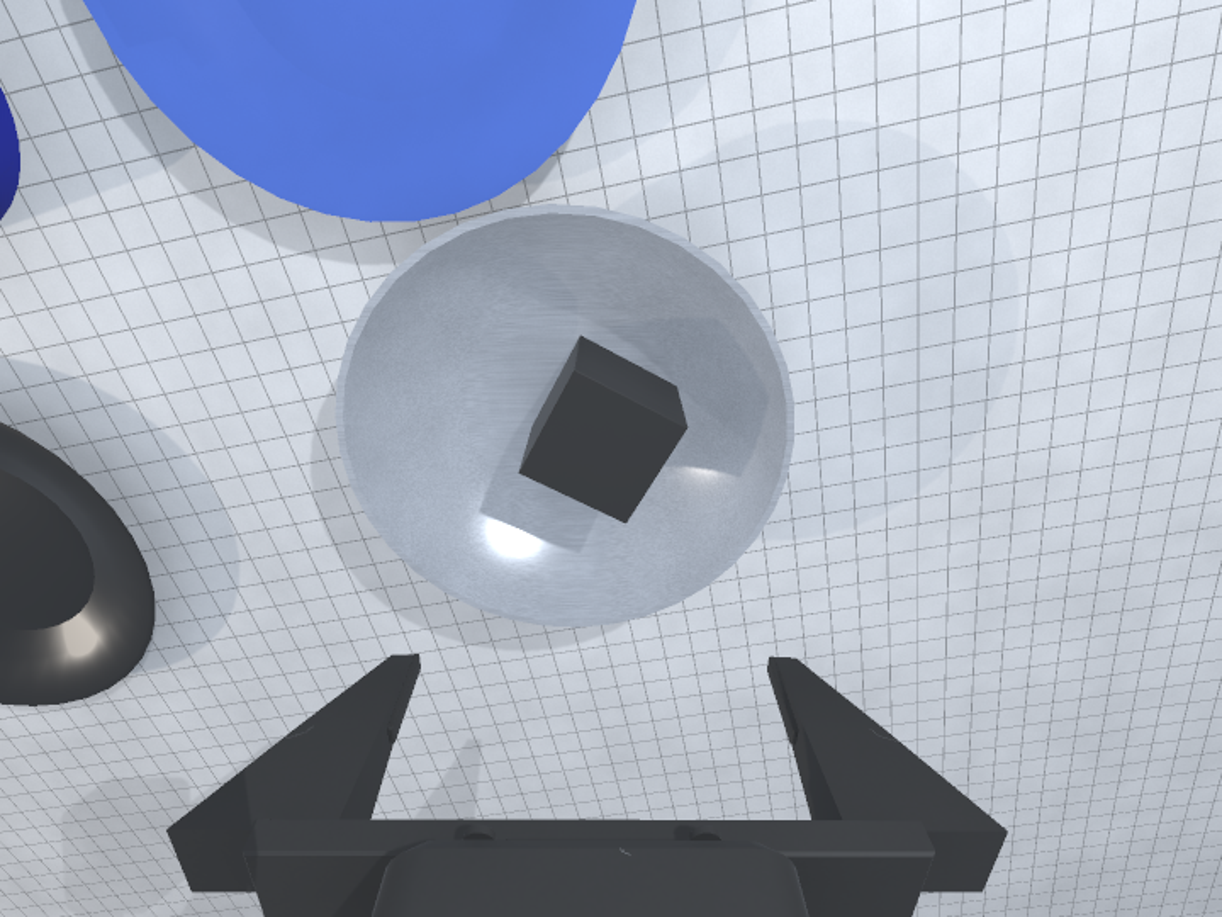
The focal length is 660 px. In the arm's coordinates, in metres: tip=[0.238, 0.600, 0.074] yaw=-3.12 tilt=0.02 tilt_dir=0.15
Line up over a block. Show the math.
Block: pixel (605, 432)
Going straight down, the gripper lands at: (602, 448)
Offset right in the image: about 0.001 m
Offset up in the image: about 0.007 m
Image right, in the arm's axes = (cos(yaw), sin(yaw)) = (cos(-3.12), sin(-3.12)) = (-1.000, -0.022)
Image up, in the arm's axes = (-sin(yaw), cos(yaw)) = (0.022, -1.000)
Move = offset right * image right + offset up * image up = 0.001 * (-1.000, -0.022) + 0.007 * (0.022, -1.000) = (-0.001, -0.007) m
New position = tip + move = (0.238, 0.600) + (-0.001, -0.007) = (0.237, 0.593) m
Length of the move = sqrt((-0.001)^2 + (-0.007)^2) = 0.007 m
Already lined up (within 0.02 m)? 0.007 < 0.02, so yes
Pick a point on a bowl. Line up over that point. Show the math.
Bowl: pixel (489, 377)
Going straight down, the gripper lands at: (602, 448)
Offset right in the image: about -0.053 m
Offset up in the image: about 0.011 m
Image right, in the arm's axes = (cos(yaw), sin(yaw)) = (cos(-3.12), sin(-3.12)) = (-1.000, -0.022)
Image up, in the arm's axes = (-sin(yaw), cos(yaw)) = (0.022, -1.000)
Move = offset right * image right + offset up * image up = -0.053 * (-1.000, -0.022) + 0.011 * (0.022, -1.000) = (0.053, -0.010) m
New position = tip + move = (0.238, 0.600) + (0.053, -0.010) = (0.291, 0.590) m
Length of the move = sqrt(0.053^2 + (-0.010)^2) = 0.054 m
Already lined up (within 0.02 m)? 0.054 >= 0.02, so no
